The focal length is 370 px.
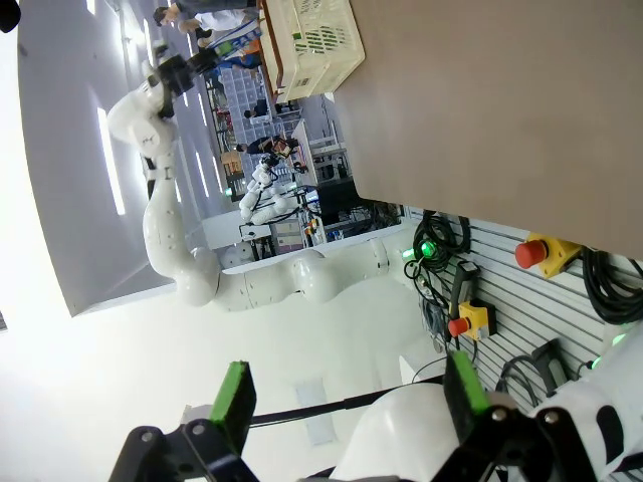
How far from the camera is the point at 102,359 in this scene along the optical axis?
6.648 feet

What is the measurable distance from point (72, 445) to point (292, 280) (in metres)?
2.55

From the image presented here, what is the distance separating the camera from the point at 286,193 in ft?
11.96

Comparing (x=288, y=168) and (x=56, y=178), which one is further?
(x=288, y=168)

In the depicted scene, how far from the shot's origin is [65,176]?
2.20 m

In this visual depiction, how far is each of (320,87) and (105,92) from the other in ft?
10.16

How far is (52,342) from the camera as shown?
1.97 m

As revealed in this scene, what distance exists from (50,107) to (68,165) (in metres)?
0.48

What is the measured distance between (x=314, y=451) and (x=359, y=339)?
0.86 meters

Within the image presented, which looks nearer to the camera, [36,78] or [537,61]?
[537,61]

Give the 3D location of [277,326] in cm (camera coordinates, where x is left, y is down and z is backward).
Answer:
(19.6, 43.1, -206.3)

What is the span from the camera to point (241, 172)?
19.173 ft

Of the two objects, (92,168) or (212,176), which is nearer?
(92,168)

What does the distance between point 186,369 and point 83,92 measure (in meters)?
2.50

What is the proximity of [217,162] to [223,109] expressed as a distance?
0.88 m

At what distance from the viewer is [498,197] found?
44.3cm

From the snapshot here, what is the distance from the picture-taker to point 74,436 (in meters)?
2.10

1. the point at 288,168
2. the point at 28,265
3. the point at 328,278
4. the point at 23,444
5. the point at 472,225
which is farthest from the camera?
the point at 288,168

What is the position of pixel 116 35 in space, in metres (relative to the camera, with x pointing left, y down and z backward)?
(2.300, -2.542, -3.318)

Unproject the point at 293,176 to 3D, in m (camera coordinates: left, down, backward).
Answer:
(0.200, -0.841, -3.991)

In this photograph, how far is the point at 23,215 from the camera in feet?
5.82

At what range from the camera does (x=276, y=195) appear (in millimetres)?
3504

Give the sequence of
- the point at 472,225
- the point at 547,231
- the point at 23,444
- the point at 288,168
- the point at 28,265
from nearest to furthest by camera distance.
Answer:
the point at 547,231
the point at 472,225
the point at 28,265
the point at 23,444
the point at 288,168
